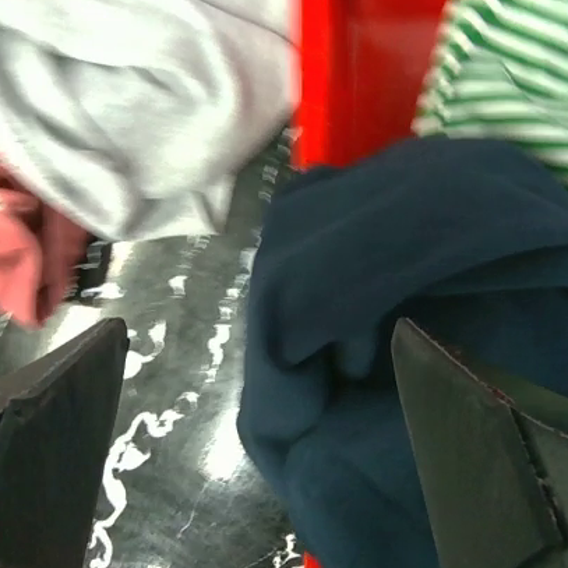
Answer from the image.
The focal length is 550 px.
> How far ahead of the fingertips is the green-striped garment at (567, 73), measured along the gripper's pointing direction?
Approx. 10.7 centimetres.
> How far ahead of the fingertips is the navy garment at (441, 281), measured along the gripper's pointing direction?
Approx. 1.6 centimetres.
> Does the direction the gripper faces take it within 3 centimetres of the navy garment at (441, 281)?
no
> Which direction, left or right, aligns the end effector with the green-striped garment at (567, 73)?
Pretty sure it's right.
